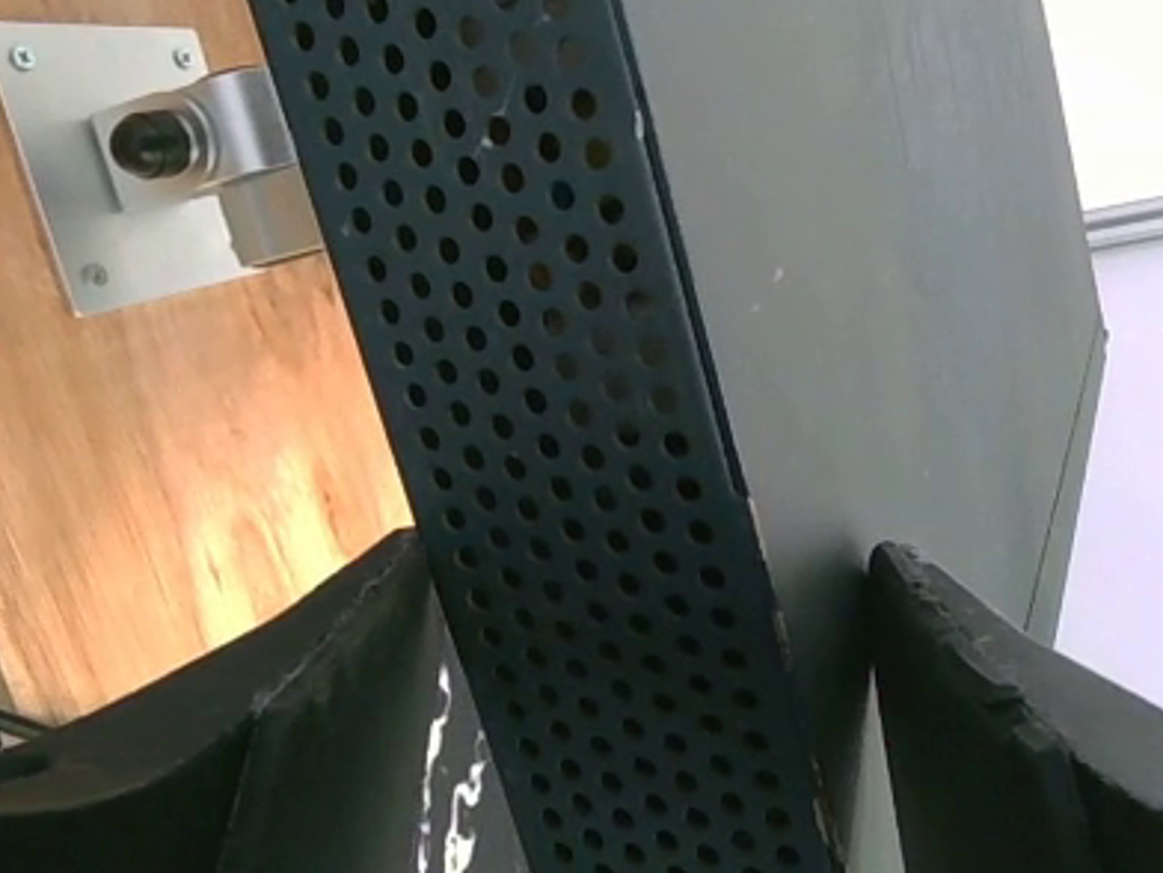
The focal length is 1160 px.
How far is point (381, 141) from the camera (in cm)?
12.1
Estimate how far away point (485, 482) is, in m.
0.13
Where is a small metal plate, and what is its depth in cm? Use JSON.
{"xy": [120, 256], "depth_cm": 41.2}
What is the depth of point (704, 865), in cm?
13.3
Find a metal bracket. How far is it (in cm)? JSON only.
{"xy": [158, 161], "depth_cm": 38.7}
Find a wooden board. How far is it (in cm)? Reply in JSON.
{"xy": [140, 479], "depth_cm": 41.1}
